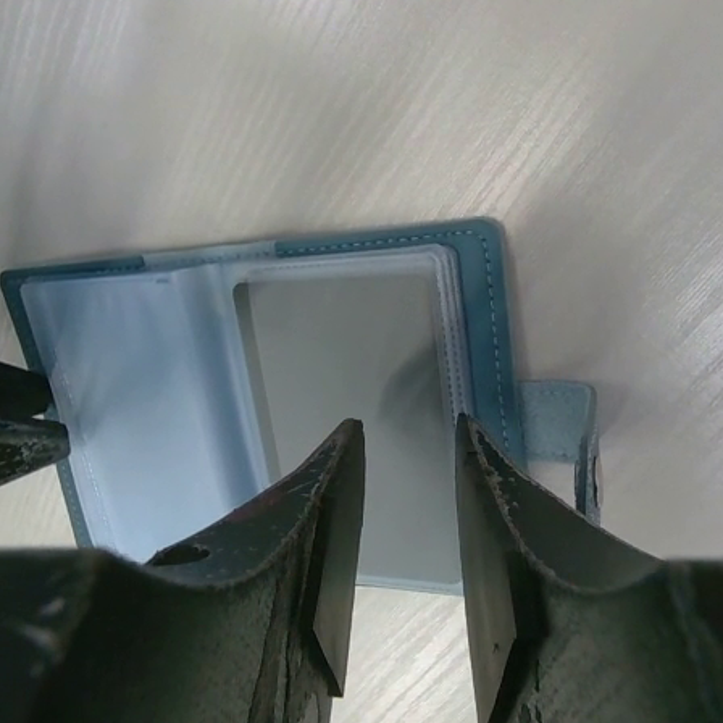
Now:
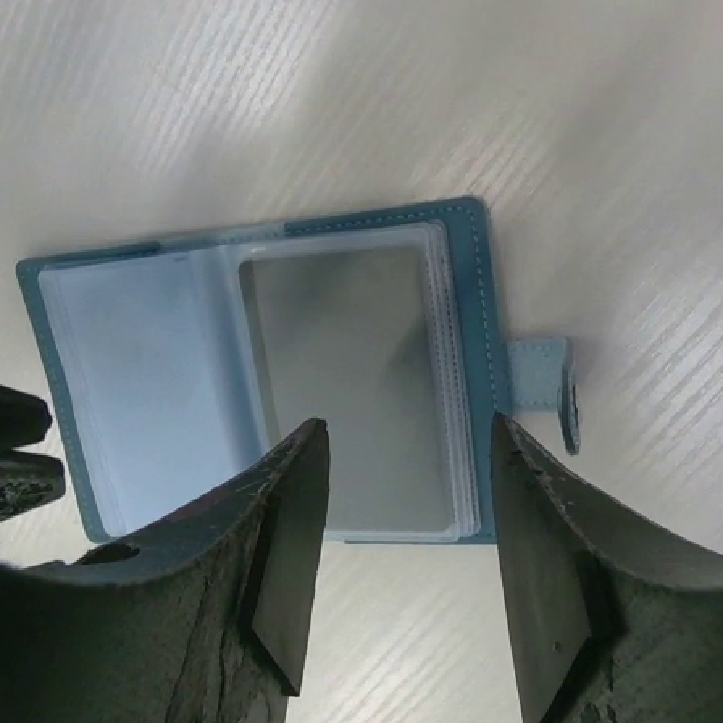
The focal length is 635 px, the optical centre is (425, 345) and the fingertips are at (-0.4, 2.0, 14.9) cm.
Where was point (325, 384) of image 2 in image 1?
[326, 417]
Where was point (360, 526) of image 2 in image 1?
[366, 570]
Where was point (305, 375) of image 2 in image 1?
[304, 407]
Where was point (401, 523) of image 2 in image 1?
[408, 570]
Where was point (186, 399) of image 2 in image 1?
[177, 425]
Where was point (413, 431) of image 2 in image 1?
[421, 470]
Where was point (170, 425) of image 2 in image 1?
[161, 452]
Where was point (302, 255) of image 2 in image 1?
[301, 279]
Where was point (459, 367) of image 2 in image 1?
[469, 410]
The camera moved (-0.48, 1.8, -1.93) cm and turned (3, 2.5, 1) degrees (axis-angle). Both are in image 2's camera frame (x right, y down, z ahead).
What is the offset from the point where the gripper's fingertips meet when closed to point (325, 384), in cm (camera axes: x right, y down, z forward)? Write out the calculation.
Same point in image 1: (326, 417)
Lens distortion: small
With the camera's turn undone = (326, 417) rotated by (-3, -2.5, -1) degrees = (298, 454)
Parallax in y = 454 − 384 = 70 px
Pixels from centre = 454 − 345 = 109 px
Depth = (focal length × move down − pixels from centre × move ahead) / parallax = (635 × 1.8 − 109 × (-1.93)) / 70 = (1143 − (-210.37)) / 70 = 1353.37 / 70 = 19.3 cm
Right of the camera = (x − centre x) × depth / focal length = (325 − 425) × 19.3 / 635 = -3.0 cm
Down from the camera = (y − centre y) × depth / focal length = (384 − 345) × 19.3 / 635 = 1.2 cm
From the fingertips = (right, down, depth) − fingertips = (-3.0, 1.2, 19.3) − (-0.4, 2.0, 14.9) = (-2.6, -0.8, 4.4) cm
If I closed now, would that point be between the fingertips? no
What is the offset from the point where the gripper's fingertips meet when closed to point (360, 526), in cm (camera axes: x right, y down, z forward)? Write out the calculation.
Same point in image 1: (366, 570)
Lens distortion: small
With the camera's turn undone = (366, 570) rotated by (-3, -2.5, -1) degrees = (341, 611)
Parallax in y = 611 − 526 = 85 px
Pixels from centre = 611 − 345 = 266 px
Depth = (focal length × move down − pixels from centre × move ahead) / parallax = (635 × 1.8 − 266 × (-1.93)) / 85 = (1143 − (-513.38)) / 85 = 1656.38 / 85 = 19.5 cm
Right of the camera = (x − centre x) × depth / focal length = (360 − 425) × 19.5 / 635 = -2.0 cm
Down from the camera = (y − centre y) × depth / focal length = (526 − 345) × 19.5 / 635 = 5.6 cm
From the fingertips = (right, down, depth) − fingertips = (-2.0, 5.6, 19.5) − (-0.4, 2.0, 14.9) = (-1.6, 3.6, 4.6) cm
If I closed now, would that point be between the fingertips? no
